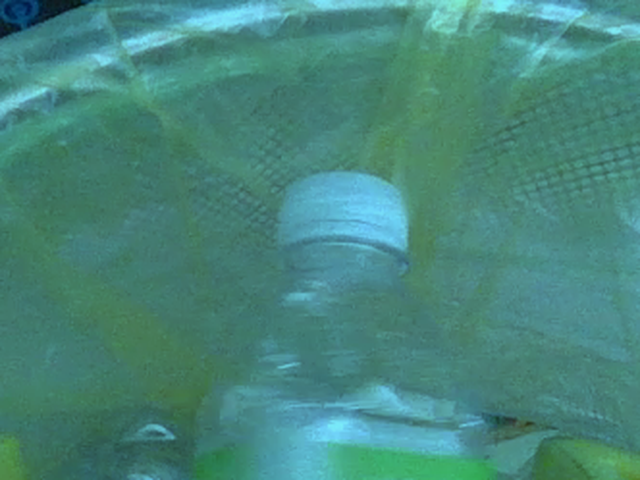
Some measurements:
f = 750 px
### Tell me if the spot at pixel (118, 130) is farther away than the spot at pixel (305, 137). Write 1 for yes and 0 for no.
0

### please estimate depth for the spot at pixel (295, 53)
142 mm

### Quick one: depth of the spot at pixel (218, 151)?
155 mm

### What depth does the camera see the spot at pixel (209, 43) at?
135 mm

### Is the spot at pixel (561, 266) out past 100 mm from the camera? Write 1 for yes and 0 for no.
1

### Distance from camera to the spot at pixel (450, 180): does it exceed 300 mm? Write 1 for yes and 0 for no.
0

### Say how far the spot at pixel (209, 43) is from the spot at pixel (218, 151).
27 mm

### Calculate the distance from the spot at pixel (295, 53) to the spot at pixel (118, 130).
37 mm

